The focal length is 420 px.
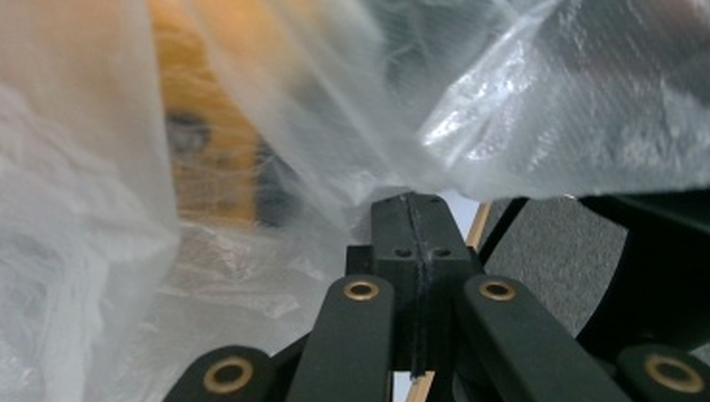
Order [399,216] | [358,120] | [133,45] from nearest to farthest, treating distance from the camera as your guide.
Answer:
[399,216], [358,120], [133,45]

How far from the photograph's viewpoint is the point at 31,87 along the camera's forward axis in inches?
6.20

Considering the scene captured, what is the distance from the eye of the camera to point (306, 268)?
16.3cm

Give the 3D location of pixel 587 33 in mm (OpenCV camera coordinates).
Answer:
(64, -46, 113)

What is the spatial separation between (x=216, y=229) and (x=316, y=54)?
0.08m

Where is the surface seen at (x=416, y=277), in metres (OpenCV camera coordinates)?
(0.012, 0.015, 0.083)

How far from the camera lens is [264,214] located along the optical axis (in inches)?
6.51

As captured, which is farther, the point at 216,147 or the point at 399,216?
the point at 216,147

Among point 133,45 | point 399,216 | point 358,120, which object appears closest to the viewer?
point 399,216

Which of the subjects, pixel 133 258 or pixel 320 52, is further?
pixel 133 258

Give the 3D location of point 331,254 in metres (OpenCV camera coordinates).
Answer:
(-0.009, 0.021, 0.162)

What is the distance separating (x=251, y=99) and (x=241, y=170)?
0.098 ft

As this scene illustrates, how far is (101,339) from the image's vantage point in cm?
15.0

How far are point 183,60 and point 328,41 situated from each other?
0.06m

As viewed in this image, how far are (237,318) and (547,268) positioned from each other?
1.01 meters

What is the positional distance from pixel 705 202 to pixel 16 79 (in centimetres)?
30.8

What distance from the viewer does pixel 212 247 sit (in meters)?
0.17

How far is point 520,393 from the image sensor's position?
0.173ft

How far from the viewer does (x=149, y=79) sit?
0.16 meters

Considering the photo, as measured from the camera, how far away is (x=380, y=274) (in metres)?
0.08

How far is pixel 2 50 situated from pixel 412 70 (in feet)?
0.49

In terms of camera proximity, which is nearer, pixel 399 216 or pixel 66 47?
pixel 399 216

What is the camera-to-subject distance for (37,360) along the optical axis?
14.2 centimetres
